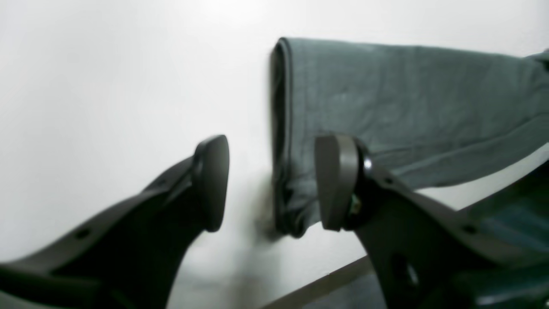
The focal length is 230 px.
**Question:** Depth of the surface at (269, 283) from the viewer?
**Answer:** 203mm

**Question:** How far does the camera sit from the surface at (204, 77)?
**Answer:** 130mm

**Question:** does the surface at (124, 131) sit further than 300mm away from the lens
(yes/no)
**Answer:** no

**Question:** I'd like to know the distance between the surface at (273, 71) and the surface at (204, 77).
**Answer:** 43mm

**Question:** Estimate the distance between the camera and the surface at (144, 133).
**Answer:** 126mm

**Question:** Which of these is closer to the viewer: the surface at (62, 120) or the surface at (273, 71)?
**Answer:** the surface at (62, 120)

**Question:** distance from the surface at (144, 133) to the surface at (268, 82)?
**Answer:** 78mm

